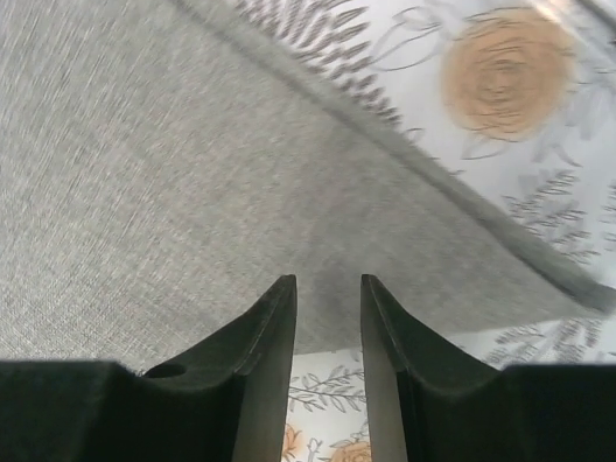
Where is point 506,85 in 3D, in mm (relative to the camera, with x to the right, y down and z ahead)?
(66, -48, 148)

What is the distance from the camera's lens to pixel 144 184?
0.558 ft

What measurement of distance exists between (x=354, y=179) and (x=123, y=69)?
87mm

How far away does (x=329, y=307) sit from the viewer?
0.594ft

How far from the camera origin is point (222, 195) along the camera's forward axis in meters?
0.169

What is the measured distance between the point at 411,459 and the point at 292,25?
131mm

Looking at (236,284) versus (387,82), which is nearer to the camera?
(387,82)

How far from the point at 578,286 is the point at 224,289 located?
0.136 m

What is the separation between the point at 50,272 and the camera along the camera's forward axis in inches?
7.33

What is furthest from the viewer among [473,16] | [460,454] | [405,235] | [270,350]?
[405,235]

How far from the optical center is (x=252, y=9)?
14.7cm

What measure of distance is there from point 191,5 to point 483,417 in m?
0.150

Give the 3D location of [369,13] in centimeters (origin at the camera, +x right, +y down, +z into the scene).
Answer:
(2.0, -6.9, 14.4)

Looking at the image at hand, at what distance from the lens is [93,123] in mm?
164

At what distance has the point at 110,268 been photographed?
18.4cm

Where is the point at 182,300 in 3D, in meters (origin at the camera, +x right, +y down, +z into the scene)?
(-0.050, 0.028, 0.185)

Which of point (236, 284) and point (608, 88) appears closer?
point (608, 88)

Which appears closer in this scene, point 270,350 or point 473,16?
point 270,350

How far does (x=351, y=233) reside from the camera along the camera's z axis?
0.170 meters

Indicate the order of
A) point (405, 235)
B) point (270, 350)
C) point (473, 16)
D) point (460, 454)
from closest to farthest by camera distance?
point (460, 454) < point (270, 350) < point (473, 16) < point (405, 235)

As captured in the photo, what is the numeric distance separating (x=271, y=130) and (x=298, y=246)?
0.145 ft

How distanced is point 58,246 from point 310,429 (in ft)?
0.426

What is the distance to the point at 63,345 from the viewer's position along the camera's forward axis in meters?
0.198
